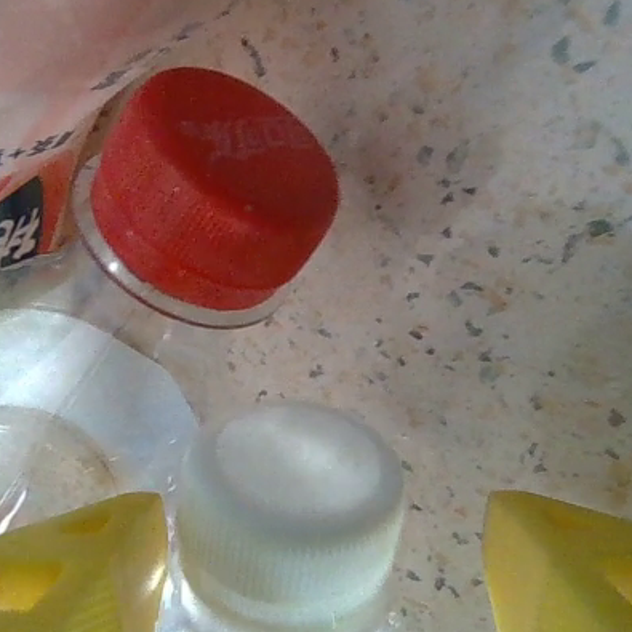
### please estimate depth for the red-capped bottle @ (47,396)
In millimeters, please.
102 millimeters

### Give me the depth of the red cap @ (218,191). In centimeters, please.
6.9 centimeters

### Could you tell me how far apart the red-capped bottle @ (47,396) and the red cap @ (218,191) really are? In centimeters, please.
5.4 centimeters

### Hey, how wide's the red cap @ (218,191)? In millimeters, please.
28 millimeters

